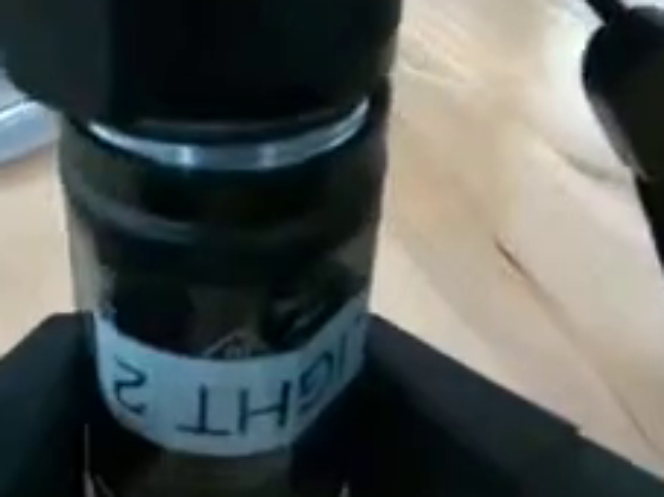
Tell me how far into the scene the spot at pixel (566, 390) sits, measured from the camera. Use a full sentence. -> The depth of the spot at pixel (566, 390) is 177 mm.
please estimate depth for the spot at pixel (138, 282)
Use a full sentence. -> Judging by eye, the spot at pixel (138, 282) is 75 mm from the camera.
Estimate the distance between the camera and the spot at pixel (589, 463). Use a full sentence. -> The distance from the camera to the spot at pixel (589, 463) is 76 mm.
Measure how far the spot at pixel (454, 118) and the spot at pixel (589, 463) are from each other. Use a full sentence. -> The 3D distance between the spot at pixel (454, 118) and the spot at pixel (589, 463) comes to 171 mm.
